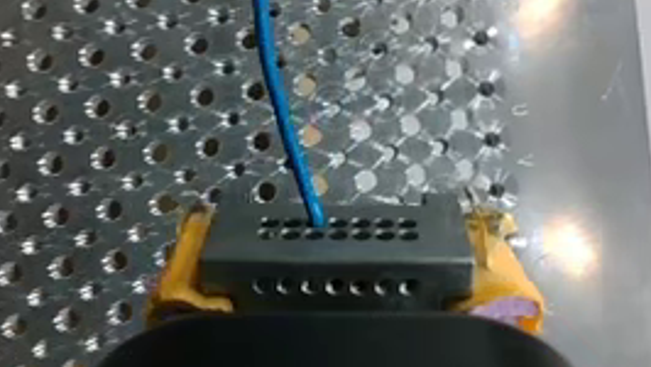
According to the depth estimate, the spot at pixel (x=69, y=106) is 29 centimetres from the camera.
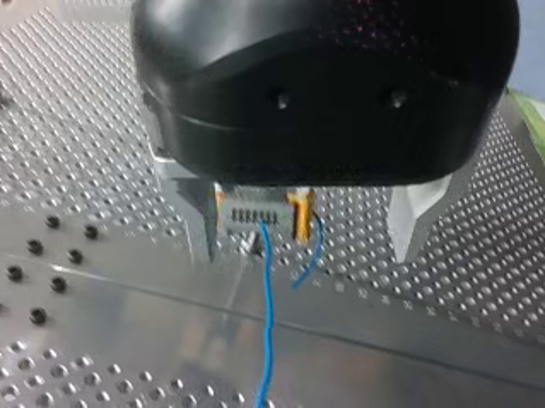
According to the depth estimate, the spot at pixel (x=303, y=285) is 42 centimetres from the camera.
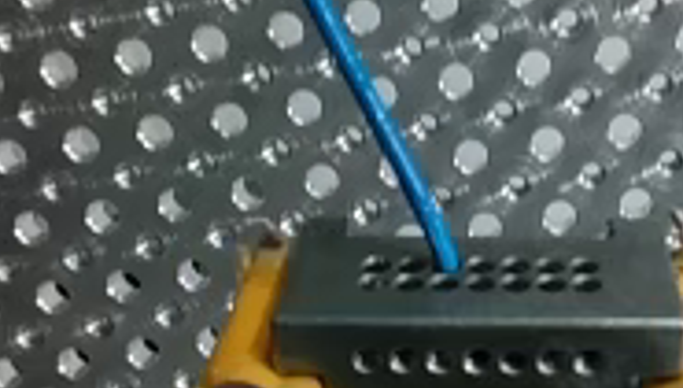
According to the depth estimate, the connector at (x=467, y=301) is 12 centimetres from the camera.
